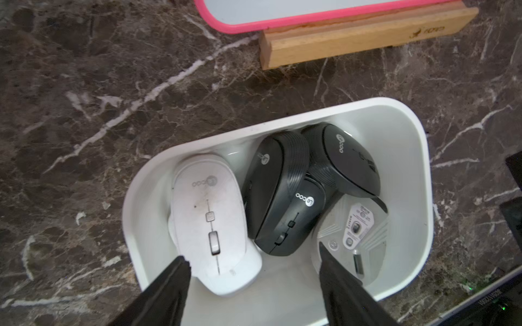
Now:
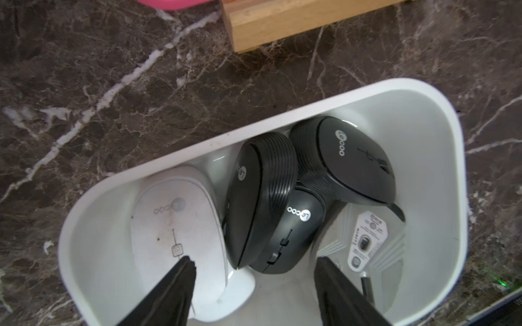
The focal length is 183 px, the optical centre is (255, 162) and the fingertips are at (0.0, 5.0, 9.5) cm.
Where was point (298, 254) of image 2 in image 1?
[301, 236]
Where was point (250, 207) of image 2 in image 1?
[272, 187]
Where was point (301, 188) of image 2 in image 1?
[308, 178]
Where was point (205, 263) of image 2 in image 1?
[230, 231]
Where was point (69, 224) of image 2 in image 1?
[132, 189]
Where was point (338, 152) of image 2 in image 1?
[339, 150]
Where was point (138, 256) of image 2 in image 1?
[176, 219]
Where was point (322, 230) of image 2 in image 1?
[322, 216]
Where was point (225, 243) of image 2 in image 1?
[246, 217]
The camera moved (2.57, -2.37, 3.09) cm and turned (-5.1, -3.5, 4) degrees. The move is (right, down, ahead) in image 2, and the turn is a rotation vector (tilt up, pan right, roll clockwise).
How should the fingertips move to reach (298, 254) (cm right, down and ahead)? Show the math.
Same point in image 1: (301, 236)
Lens distortion: small
Without the rotation = (301, 236) rotated by (5.1, 3.5, -4) degrees = (316, 215)
Shift in y = 215 - 254 = -39 px
Pixels from centre = 215 - 162 = 53 px
Depth = (focal length · move down - pixels from centre · move ahead) / shift = (183 · (-2.37) - 53 · 3.09) / (-39) = (-433.71 - 163.77) / (-39) = -597.48 / (-39) = 15.3 cm
Right of the camera ≈ 3.6 cm
Down from the camera ≈ 7.2 cm
Offset = (right, down, depth) - fingertips = (3.6, 7.2, 15.3) - (0.0, 5.0, 9.5) = (3.6, 2.2, 5.8) cm
If I closed now, would that point be between the fingertips? no
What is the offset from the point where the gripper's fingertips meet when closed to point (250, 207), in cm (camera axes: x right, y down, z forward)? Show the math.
Same point in image 1: (272, 187)
Lens distortion: small
Without the rotation = (272, 187) rotated by (5.1, 3.5, -4) degrees = (284, 169)
Shift in y = 169 - 207 = -38 px
Pixels from centre = 169 - 162 = 7 px
Depth = (focal length · move down - pixels from centre · move ahead) / shift = (183 · (-2.37) - 7 · 3.09) / (-38) = (-433.71 - 21.63) / (-38) = -455.34 / (-38) = 12.0 cm
Right of the camera ≈ -0.3 cm
Down from the camera ≈ 2.8 cm
Offset = (right, down, depth) - fingertips = (-0.3, 2.8, 12.0) - (0.0, 5.0, 9.5) = (-0.3, -2.2, 2.5) cm
If I closed now, would that point be between the fingertips? no
